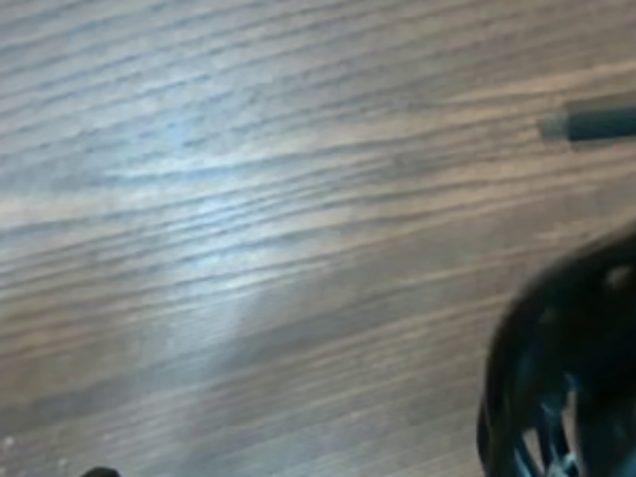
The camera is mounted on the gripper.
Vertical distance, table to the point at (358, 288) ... 0.0 centimeters.
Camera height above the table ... 26.8 centimeters.
